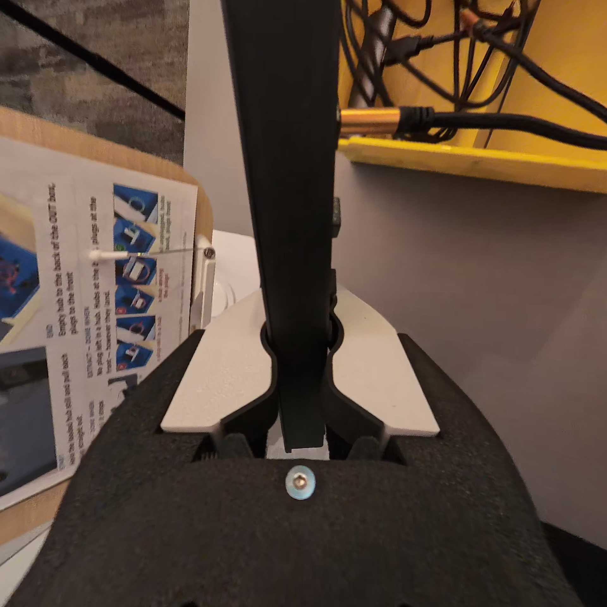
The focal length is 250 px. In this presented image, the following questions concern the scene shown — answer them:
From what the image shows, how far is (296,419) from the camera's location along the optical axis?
0.111 m

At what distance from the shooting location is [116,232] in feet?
0.697

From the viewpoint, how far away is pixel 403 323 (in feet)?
1.112

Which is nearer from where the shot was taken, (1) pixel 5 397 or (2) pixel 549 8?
(1) pixel 5 397

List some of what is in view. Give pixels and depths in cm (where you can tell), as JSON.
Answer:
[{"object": "wooden board", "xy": [166, 168], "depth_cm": 22.6}, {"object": "gold plug", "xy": [368, 121], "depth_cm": 7.4}, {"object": "long black USB hub", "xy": [286, 138], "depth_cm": 5.3}, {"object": "black braided cable", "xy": [511, 126]}]

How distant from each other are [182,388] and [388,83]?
0.381 metres

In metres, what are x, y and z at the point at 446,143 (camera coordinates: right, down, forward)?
(0.160, -0.179, 0.284)

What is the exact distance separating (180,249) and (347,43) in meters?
0.235

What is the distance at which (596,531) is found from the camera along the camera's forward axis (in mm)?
303

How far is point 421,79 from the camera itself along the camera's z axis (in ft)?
0.763

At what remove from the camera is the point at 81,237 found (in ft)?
0.648

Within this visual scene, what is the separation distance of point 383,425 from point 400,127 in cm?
8.5

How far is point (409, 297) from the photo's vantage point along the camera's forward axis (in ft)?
1.083

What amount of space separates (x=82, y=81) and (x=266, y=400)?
215.1cm

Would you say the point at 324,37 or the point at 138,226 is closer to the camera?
the point at 324,37

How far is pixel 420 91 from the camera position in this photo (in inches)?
11.22

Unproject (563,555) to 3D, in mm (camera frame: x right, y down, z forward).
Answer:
(314, 305, 308)
